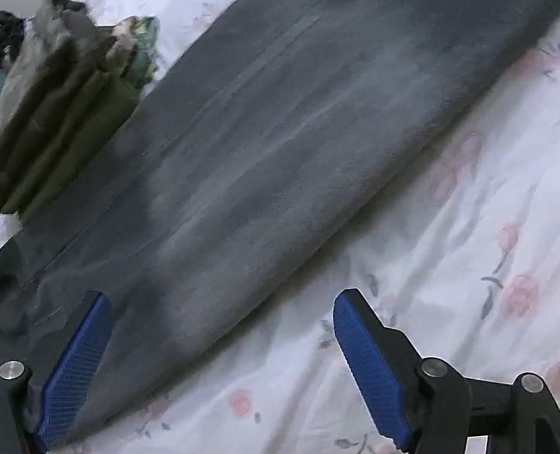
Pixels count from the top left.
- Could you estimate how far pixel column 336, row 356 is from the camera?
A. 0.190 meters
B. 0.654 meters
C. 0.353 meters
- A
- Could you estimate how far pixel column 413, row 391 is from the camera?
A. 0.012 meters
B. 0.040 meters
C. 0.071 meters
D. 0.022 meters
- C
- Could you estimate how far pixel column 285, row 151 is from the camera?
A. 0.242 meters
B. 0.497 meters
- A
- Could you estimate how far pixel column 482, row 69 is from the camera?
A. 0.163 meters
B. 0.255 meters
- A
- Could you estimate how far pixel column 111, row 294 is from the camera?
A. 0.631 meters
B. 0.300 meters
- B
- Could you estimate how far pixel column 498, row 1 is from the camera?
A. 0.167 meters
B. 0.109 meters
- A
